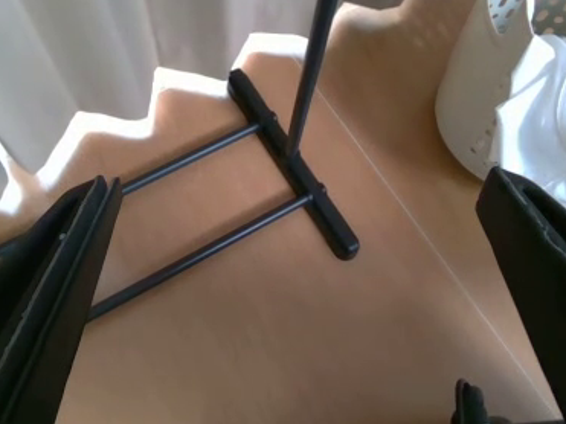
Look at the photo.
Query: what depth is the surface at (202, 197) at
Result: about 34.2 inches
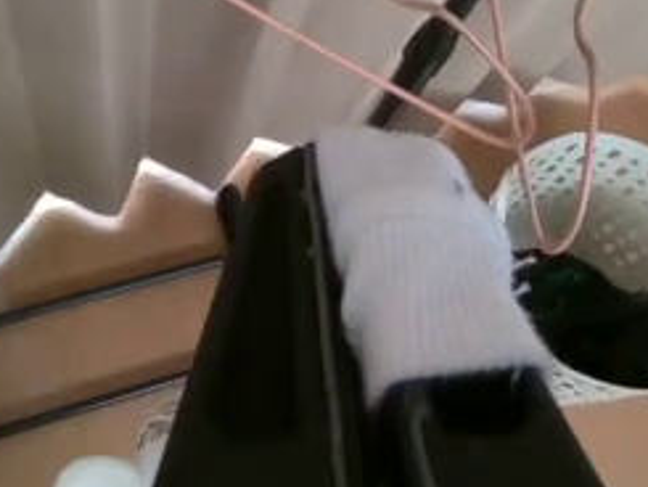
Query: what depth is the surface at (302, 80) at
Result: about 50.4 inches
